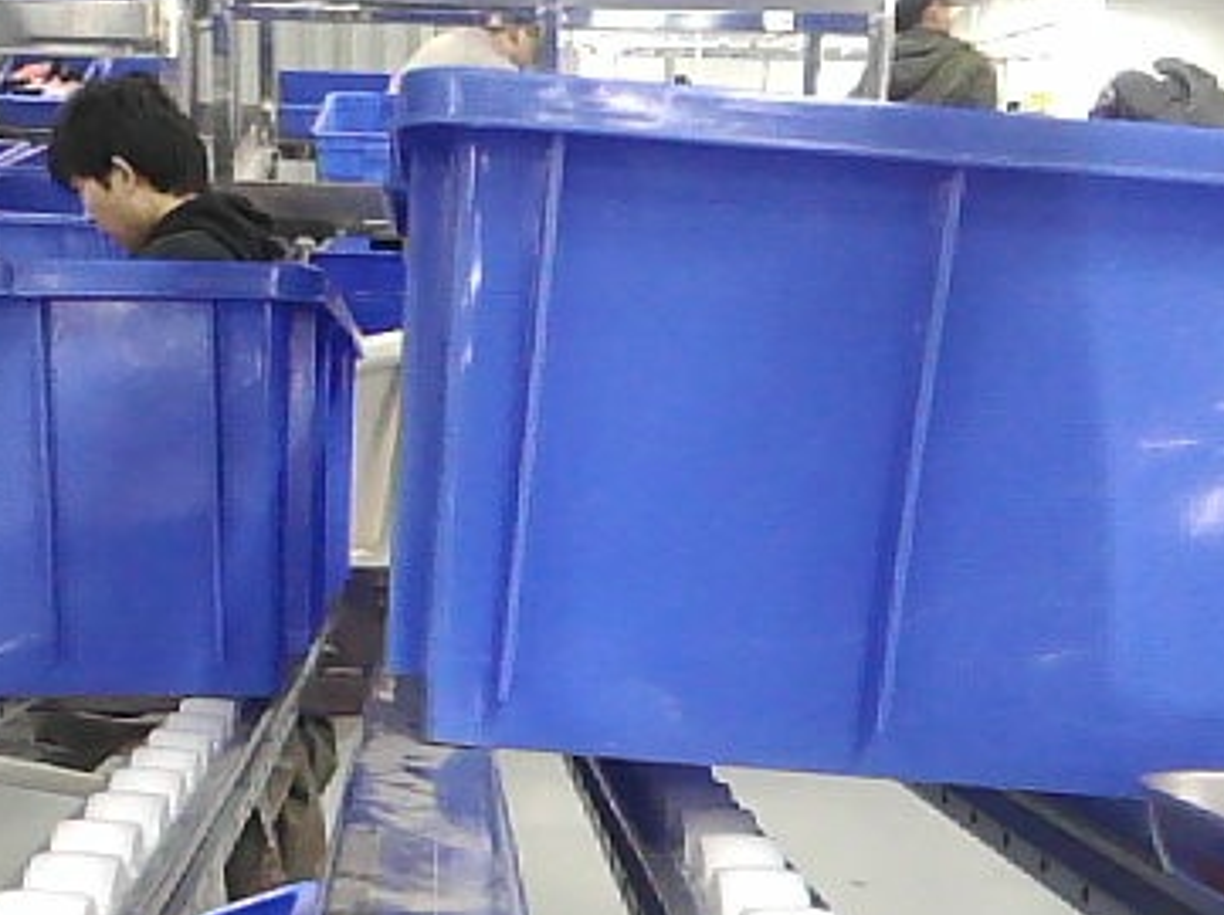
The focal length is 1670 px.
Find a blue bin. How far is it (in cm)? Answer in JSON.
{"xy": [1042, 455], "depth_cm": 44.2}
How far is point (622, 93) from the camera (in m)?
0.381
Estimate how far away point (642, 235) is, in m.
0.420
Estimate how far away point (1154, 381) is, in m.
0.438
